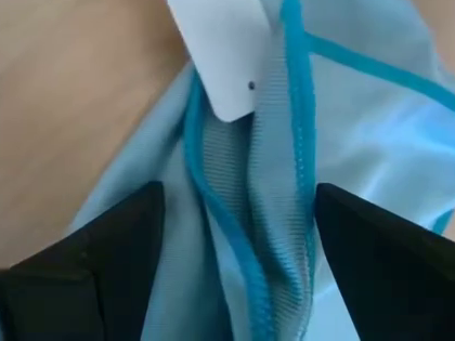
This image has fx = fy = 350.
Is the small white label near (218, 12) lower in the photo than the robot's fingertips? no
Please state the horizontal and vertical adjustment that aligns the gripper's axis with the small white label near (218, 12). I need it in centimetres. left 0.5 centimetres, up 5.6 centimetres
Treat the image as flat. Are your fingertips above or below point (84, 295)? above
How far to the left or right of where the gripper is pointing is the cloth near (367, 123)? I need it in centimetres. right 5.6 centimetres
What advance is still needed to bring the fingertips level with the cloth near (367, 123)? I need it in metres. ~0.037 metres
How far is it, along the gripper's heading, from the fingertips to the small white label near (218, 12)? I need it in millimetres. ~20 millimetres
